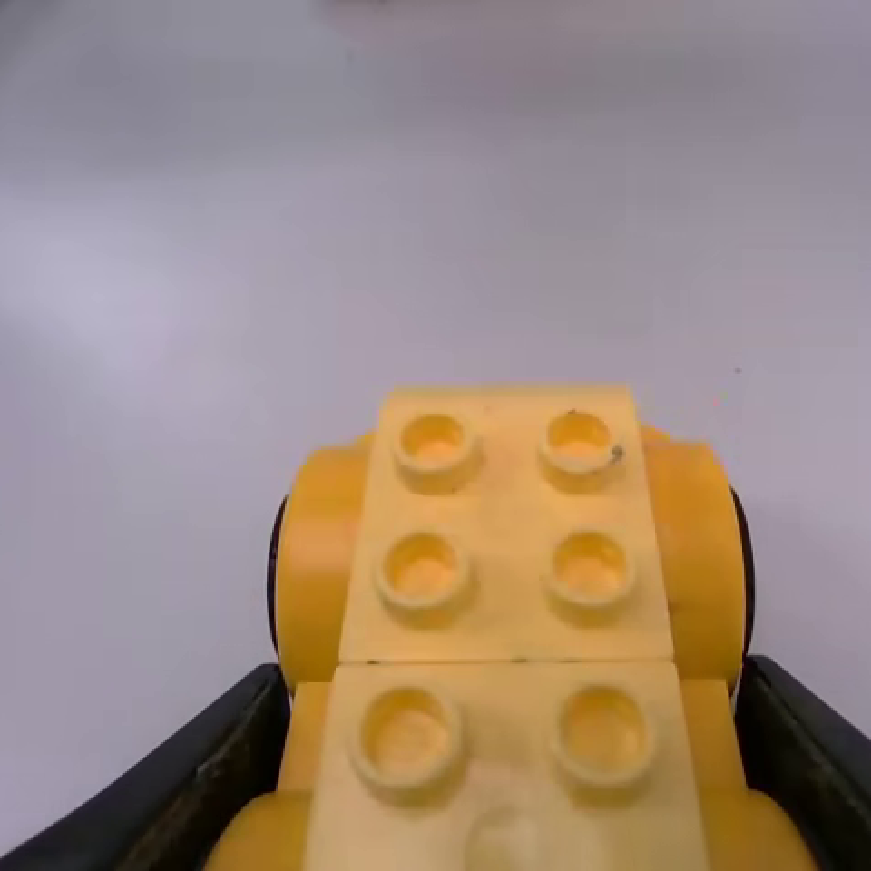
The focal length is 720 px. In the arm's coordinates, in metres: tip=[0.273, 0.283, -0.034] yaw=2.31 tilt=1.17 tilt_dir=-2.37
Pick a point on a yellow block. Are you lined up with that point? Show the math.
Yellow block: pixel (305, 726)
Spot straight below the gripper: (517, 704)
Error right in the image ≈ -0.022 m
Error up in the image ≈ -0.009 m
Image right, in the arm's axes = (cos(yaw), sin(yaw)) = (cos(2.31), sin(2.31)) = (-0.674, 0.739)
Image up, in the arm's axes = (-sin(yaw), cos(yaw)) = (-0.739, -0.674)
Move = error right * image right + error up * image up = -0.022 * (-0.674, 0.739) + (-0.009) * (-0.739, -0.674) = (0.021, -0.010) m
Target = tip + move = (0.273, 0.283) + (0.021, -0.010) = (0.294, 0.273) m
Distance to move = sqrt(0.021^2 + (-0.010)^2) = 0.023 m
Lined up (within 0.02 m)? 0.023 >= 0.02, so no
